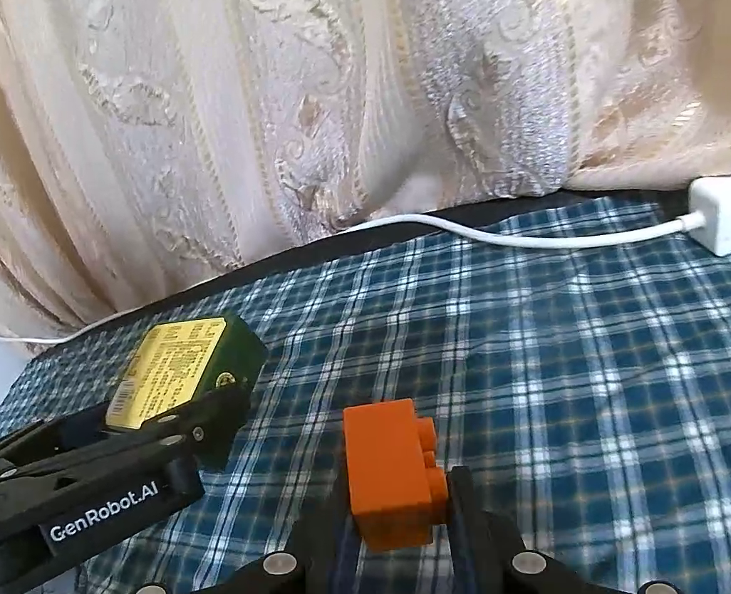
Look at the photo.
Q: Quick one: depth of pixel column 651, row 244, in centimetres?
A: Pixel column 651, row 244 sits about 24.7 centimeters away.
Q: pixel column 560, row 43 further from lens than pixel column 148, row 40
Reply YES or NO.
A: NO
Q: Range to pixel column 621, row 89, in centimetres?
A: About 26.8 centimeters from the camera.
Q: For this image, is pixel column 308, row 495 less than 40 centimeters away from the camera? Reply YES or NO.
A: YES
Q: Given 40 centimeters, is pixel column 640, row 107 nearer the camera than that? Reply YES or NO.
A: YES
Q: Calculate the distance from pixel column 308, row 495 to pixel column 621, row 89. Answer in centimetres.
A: Straight line: 34.8 centimeters.
